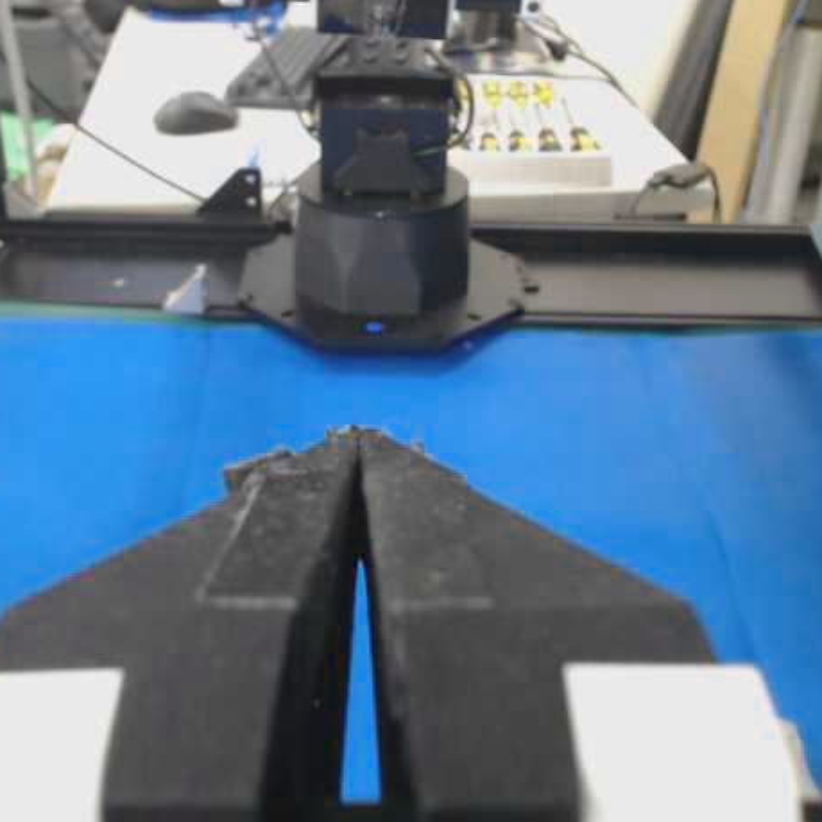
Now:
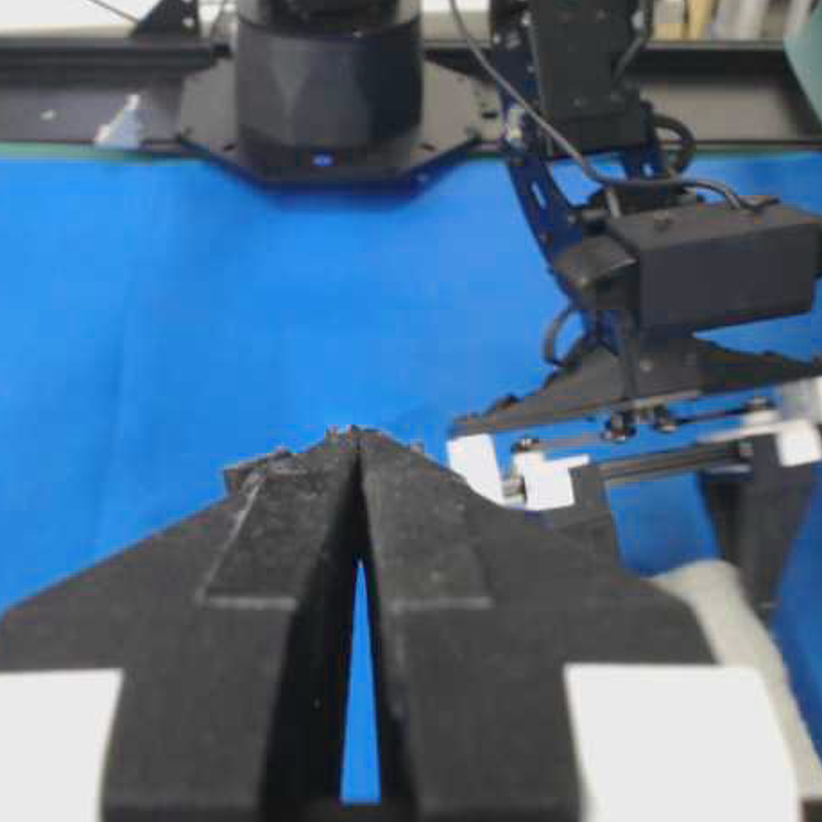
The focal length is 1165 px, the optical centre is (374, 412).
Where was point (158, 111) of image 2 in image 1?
[221, 280]
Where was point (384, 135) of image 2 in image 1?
[432, 305]
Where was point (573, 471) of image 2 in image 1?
hidden
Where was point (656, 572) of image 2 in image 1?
hidden
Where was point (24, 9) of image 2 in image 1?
[98, 188]
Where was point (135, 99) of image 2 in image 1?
[201, 268]
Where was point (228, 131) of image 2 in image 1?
[286, 299]
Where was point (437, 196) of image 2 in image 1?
[482, 361]
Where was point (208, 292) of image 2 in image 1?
[264, 445]
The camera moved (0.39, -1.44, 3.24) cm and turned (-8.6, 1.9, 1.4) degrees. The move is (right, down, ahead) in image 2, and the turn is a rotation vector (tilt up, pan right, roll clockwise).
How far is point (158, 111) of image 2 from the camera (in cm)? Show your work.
Same point in image 1: (221, 280)
Lens distortion: small
Corrected for the turn = (221, 280) rotated by (8.6, -1.9, -1.4) degrees = (171, 102)
Disparity in x = 171 - 158 = 13 px
Pixels from centre = 171 - 374 = -203 px
Depth = (focal length · move right - pixels from centre · move ahead) / disparity = (1165 · 0.39 - (-203) · 3.24) / 13 = (454.35 - (-657.72)) / 13 = 1112.07 / 13 = 85.5 cm
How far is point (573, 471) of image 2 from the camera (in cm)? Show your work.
Same point in image 1: hidden, so can't triangulate
Depth ≈ 40.5 cm
